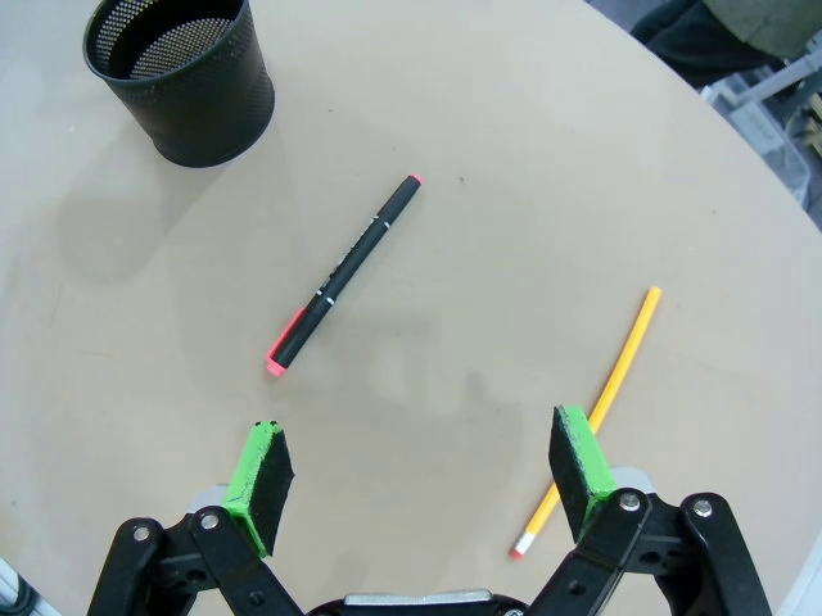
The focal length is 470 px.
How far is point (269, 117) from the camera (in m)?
0.246
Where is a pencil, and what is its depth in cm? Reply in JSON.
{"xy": [615, 371], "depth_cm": 26.0}
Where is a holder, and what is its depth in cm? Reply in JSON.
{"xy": [181, 77], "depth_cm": 15.8}
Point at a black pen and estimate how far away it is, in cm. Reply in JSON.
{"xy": [344, 273], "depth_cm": 24.1}
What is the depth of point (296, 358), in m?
0.241
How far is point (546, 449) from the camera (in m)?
0.254
